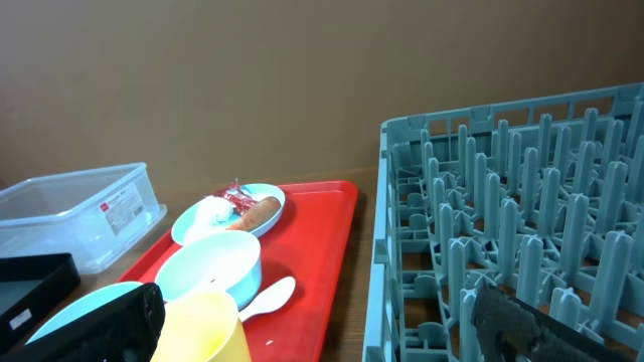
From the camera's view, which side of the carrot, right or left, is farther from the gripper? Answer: Left.
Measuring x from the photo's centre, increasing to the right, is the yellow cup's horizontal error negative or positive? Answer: Negative.
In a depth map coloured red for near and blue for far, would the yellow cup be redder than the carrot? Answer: Yes.
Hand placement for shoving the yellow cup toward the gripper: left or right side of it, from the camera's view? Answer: Left.
